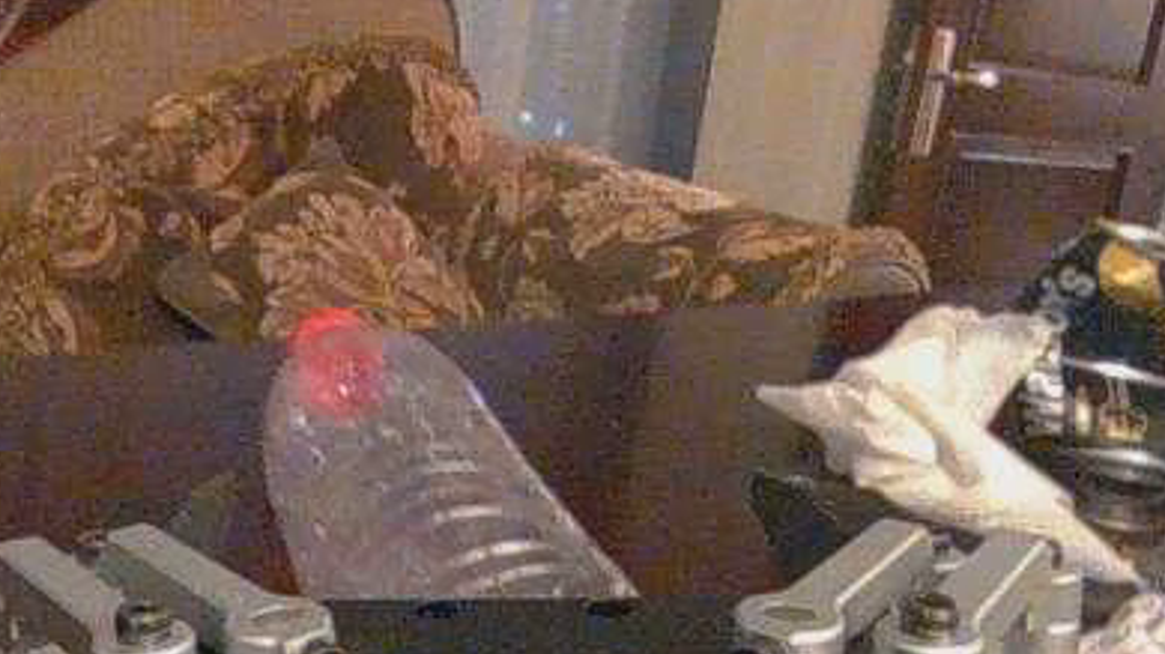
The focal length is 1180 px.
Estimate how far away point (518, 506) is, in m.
0.257
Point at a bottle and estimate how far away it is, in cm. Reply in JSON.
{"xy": [407, 497], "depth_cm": 26.3}
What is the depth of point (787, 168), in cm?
251.5
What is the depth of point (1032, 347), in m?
0.499
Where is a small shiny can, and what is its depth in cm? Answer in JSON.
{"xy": [1151, 374], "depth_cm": 49.2}
